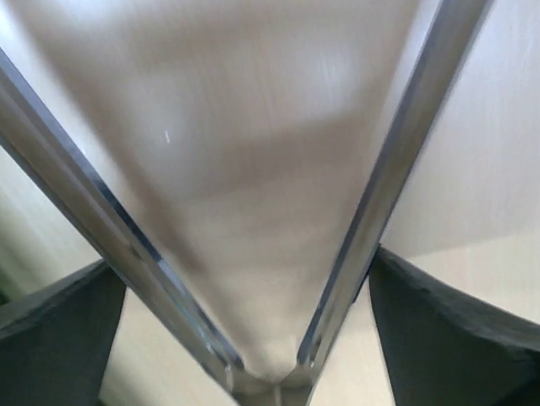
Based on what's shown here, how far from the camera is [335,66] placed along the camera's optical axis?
0.379ft

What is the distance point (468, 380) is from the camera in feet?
0.250

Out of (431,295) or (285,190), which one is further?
(285,190)

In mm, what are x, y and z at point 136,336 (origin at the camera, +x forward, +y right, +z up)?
(168, -52, -52)

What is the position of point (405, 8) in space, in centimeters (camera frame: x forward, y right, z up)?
(10.9, 3.3, 4.8)

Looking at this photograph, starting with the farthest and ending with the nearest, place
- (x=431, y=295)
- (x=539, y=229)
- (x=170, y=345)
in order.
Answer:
(x=170, y=345), (x=539, y=229), (x=431, y=295)

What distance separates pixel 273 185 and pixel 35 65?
0.072 meters

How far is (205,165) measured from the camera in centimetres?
12.9

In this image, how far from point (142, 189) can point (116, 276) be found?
0.029 m

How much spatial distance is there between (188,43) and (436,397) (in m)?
0.100

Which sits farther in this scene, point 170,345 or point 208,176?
point 170,345

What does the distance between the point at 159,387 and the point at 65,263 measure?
7.4 cm

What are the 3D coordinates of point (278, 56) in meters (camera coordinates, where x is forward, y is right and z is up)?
(0.113, 0.002, 0.038)

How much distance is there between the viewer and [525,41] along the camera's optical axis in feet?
0.376

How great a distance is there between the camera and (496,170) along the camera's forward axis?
0.446 feet

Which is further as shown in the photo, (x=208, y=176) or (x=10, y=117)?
(x=208, y=176)

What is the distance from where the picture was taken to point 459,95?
0.399 feet

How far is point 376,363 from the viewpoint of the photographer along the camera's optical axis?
18.4cm

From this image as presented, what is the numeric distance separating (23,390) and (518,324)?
9.6 cm

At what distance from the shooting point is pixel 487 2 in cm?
10.9

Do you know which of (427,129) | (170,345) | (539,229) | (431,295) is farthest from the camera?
(170,345)

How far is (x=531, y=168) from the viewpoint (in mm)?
136

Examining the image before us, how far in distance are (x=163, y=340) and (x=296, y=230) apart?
72 millimetres
